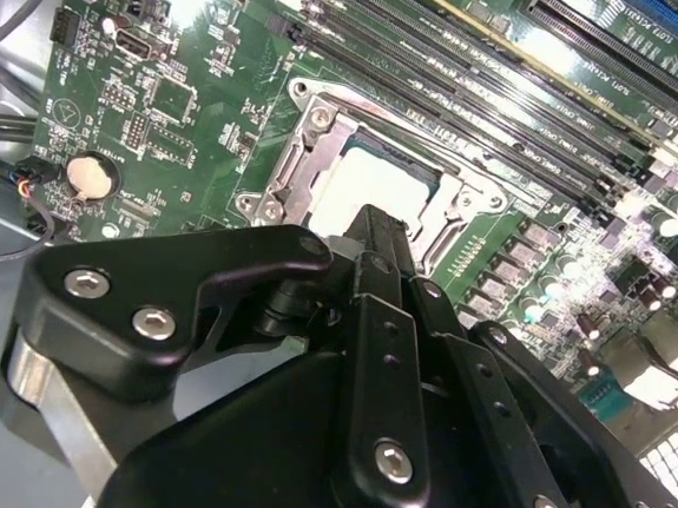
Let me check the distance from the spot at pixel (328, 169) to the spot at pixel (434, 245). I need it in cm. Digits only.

5.9

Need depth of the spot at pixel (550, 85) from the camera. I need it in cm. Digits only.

17.8

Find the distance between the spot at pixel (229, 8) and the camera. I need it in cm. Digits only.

17.8

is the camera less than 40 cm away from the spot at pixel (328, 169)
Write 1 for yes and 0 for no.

1

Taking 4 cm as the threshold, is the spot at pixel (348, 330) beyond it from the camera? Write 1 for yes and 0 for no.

1

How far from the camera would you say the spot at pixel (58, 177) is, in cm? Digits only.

21.7

